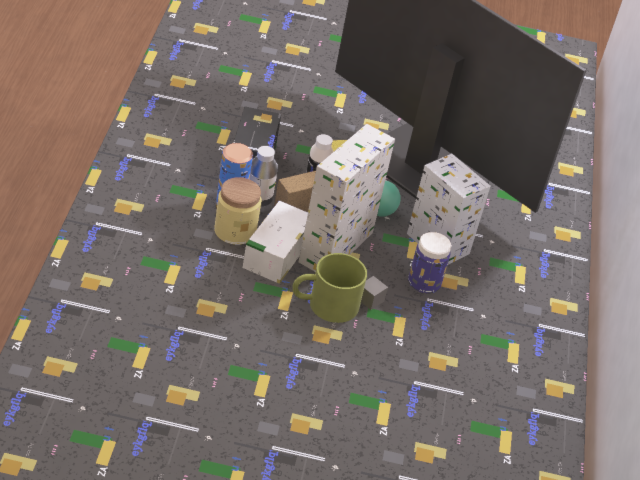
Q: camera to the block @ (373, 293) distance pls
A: 2.31 metres
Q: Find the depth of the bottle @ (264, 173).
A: 2.43 metres
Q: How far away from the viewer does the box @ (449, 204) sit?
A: 2.36 metres
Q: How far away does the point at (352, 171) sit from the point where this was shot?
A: 2.24 metres
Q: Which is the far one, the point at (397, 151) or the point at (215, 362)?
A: the point at (397, 151)
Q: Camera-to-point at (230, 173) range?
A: 2.37 metres
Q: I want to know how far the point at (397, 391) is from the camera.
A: 2.20 metres
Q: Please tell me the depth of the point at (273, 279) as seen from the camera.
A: 2.34 metres
